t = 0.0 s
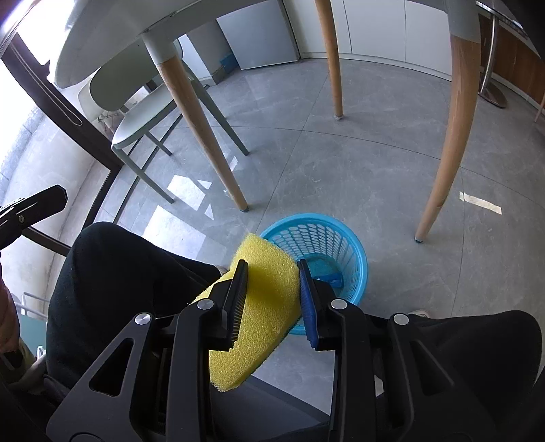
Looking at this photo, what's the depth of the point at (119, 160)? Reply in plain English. Along the camera's viewing axis, the point at (119, 160) is 1.343 m out.
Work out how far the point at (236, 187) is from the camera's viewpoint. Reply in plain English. In camera coordinates, the point at (236, 187) has a depth of 0.693 m.
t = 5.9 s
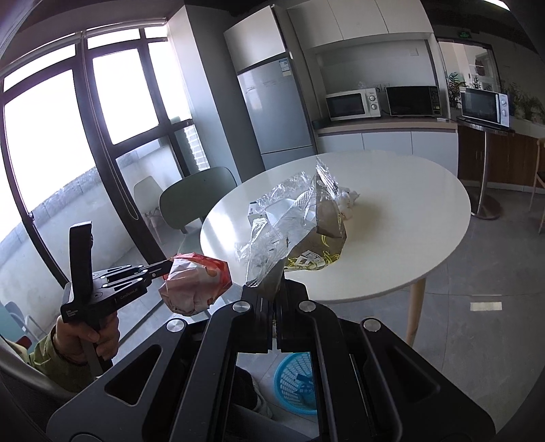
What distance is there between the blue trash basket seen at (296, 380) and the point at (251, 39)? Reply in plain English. The blue trash basket seen at (296, 380) and the point at (251, 39) sit about 2.304 m from each other.
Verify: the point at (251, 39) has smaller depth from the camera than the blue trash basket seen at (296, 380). no
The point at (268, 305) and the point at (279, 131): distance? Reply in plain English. The straight-line distance between the point at (268, 305) and the point at (279, 131) is 1.701 m.
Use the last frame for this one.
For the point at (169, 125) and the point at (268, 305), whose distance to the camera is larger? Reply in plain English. Comparing the point at (268, 305) and the point at (169, 125), the more distant object is the point at (169, 125).
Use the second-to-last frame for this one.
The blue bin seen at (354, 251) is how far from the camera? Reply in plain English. In camera coordinates, the blue bin seen at (354, 251) has a depth of 0.425 m.
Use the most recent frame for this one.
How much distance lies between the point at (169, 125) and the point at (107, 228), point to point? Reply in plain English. The actual distance between the point at (169, 125) and the point at (107, 228) is close to 1.363 m.
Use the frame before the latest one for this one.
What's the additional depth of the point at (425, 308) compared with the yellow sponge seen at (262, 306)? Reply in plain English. Measured from the camera, the point at (425, 308) sits behind the yellow sponge seen at (262, 306) by 0.370 m.
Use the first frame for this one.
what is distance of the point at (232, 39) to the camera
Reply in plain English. In camera coordinates, the point at (232, 39) has a depth of 1.135 m.
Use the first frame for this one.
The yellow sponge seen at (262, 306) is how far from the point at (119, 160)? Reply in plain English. Straight-line distance, the point at (119, 160) to the yellow sponge seen at (262, 306): 1.818 m.
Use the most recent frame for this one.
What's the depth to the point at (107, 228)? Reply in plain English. The point at (107, 228) is at a depth of 1.864 m.
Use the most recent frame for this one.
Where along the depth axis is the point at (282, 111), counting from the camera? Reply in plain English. From the lens, the point at (282, 111) is about 1.530 m away.
